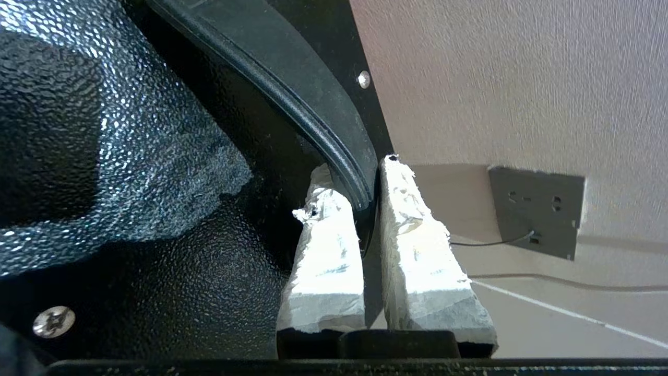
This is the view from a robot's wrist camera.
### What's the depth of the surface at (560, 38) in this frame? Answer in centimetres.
22.6 cm

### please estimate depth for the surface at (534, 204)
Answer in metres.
0.381 m

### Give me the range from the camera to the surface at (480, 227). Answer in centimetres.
47.6 cm

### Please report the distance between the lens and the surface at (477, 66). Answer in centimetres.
27.3 cm

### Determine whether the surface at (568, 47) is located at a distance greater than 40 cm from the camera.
no

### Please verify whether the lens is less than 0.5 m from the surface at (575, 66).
yes

